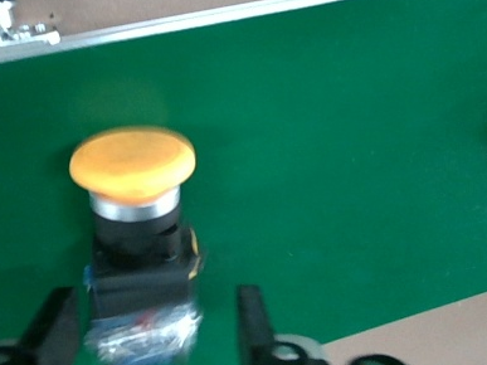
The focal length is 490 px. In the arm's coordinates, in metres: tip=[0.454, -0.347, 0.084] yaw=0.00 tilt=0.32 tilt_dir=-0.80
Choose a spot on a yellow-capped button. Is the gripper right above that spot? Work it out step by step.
Yellow-capped button: at (128, 165)
Going straight down, the gripper lands at: (157, 312)
Offset right in the image ≈ -0.006 m
Offset up in the image ≈ 0.052 m
Image right, in the arm's axes = (cos(yaw), sin(yaw)) = (cos(0.00), sin(0.00)) = (1.000, 0.000)
Image up, in the arm's axes = (-sin(yaw), cos(yaw)) = (0.000, 1.000)
Move = offset right × image right + offset up × image up = -0.006 × (1.000, 0.000) + 0.052 × (0.000, 1.000) = (-0.006, 0.052) m
Goal = tip + move = (0.454, -0.347) + (-0.006, 0.052) = (0.448, -0.295) m
Distance to move = √((-0.006)² + 0.052²) = 0.052 m
Lined up (within 0.02 m)? 0.052 ≥ 0.02, so no
